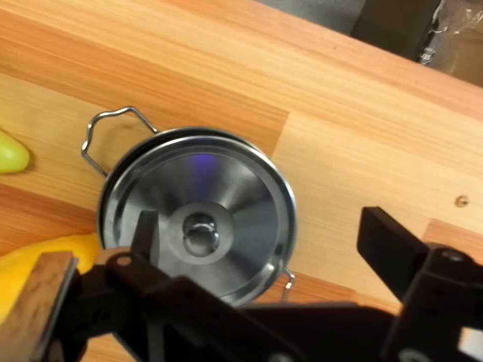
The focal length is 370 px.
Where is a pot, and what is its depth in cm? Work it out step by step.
Position in the image: (196, 175)
Edge pixels: (81, 152), (294, 247)
Apparent size = sqrt((294 - 81)^2 + (247 - 152)^2) = 233 px
Real size: about 13.1 cm
Depth = focal length * real size / apparent size = 370 * 13.1 / 233 = 20.8 cm
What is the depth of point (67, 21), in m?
0.192
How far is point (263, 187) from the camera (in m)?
0.195
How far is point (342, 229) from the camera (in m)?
0.229
